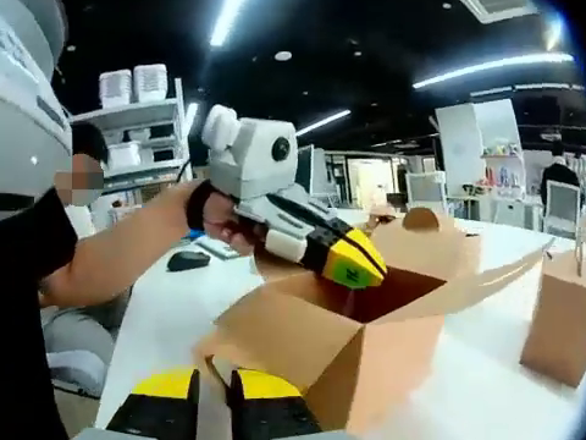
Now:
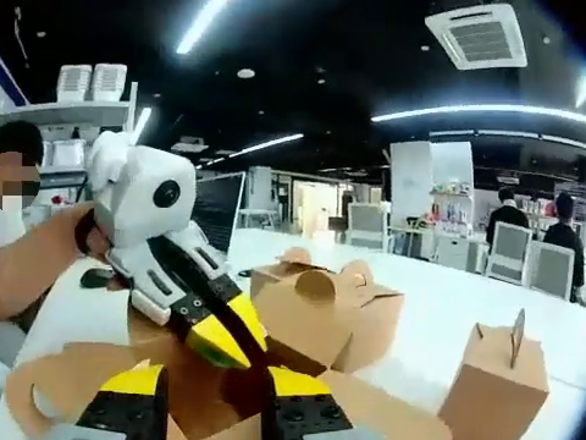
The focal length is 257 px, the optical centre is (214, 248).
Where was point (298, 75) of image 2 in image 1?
[333, 50]
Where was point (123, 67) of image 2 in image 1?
[162, 67]
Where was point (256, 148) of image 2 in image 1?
[307, 130]
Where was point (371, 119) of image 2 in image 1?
[412, 86]
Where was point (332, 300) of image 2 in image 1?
[437, 230]
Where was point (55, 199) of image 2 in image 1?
[116, 204]
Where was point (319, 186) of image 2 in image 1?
[372, 162]
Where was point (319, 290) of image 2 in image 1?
[424, 223]
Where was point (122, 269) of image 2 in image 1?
[254, 215]
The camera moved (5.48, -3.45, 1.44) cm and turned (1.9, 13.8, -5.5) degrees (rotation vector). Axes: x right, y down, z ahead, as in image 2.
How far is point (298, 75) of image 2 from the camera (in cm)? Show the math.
Same point in image 1: (333, 50)
Lens distortion: too large to triangulate
Depth ≈ 261.4 cm
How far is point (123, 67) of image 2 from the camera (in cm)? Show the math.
Same point in image 1: (162, 67)
Lens distortion: too large to triangulate
Depth ≈ 183.6 cm
